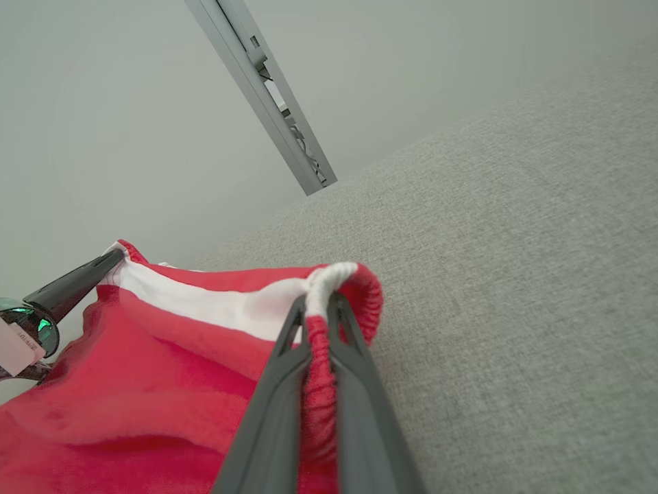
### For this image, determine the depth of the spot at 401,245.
Roughly 189 mm.

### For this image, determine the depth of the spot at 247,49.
Roughly 480 mm.

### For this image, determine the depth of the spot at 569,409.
Roughly 98 mm.

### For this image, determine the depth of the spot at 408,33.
Roughly 482 mm.

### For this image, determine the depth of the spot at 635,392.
Roughly 94 mm.

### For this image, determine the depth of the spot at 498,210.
Roughly 177 mm.

